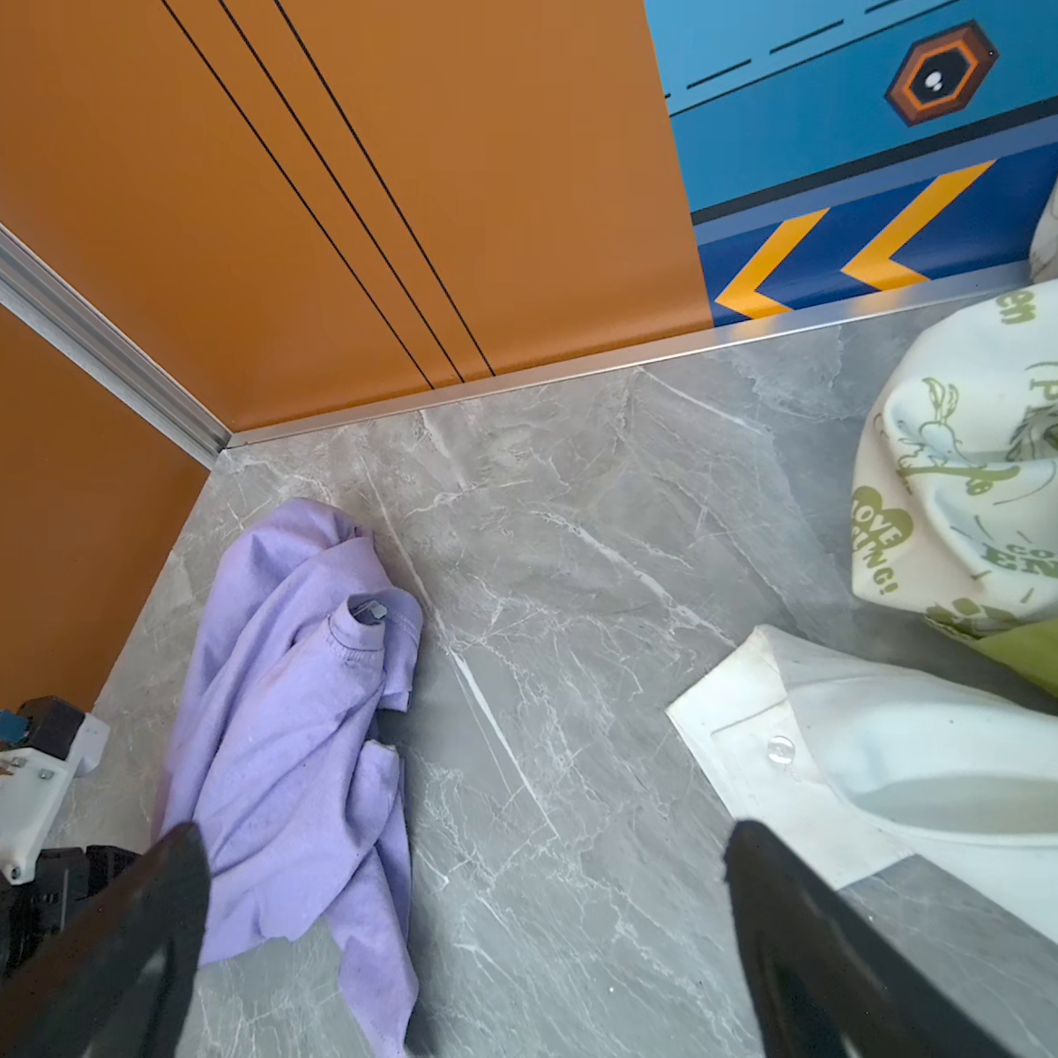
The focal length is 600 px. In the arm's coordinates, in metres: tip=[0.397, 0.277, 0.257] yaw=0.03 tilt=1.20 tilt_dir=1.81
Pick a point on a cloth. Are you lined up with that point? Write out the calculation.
Cloth: pixel (283, 777)
Going straight down, the gripper lands at: (729, 960)
Gap right in the picture ≈ -0.213 m
Gap up in the picture ≈ 0.087 m
Picture right, in the arm's axes = (cos(yaw), sin(yaw)) = (cos(0.03), sin(0.03)) = (1.000, 0.030)
Picture up, in the arm's axes = (-sin(yaw), cos(yaw)) = (-0.030, 1.000)
Move = gap right × picture right + gap up × picture up = -0.213 × (1.000, 0.030) + 0.087 × (-0.030, 1.000) = (-0.216, 0.081) m
New position = tip + move = (0.397, 0.277) + (-0.216, 0.081) = (0.181, 0.358) m
Distance to move = √((-0.216)² + 0.081²) = 0.231 m
Lined up (within 0.02 m)? 0.231 ≥ 0.02, so no
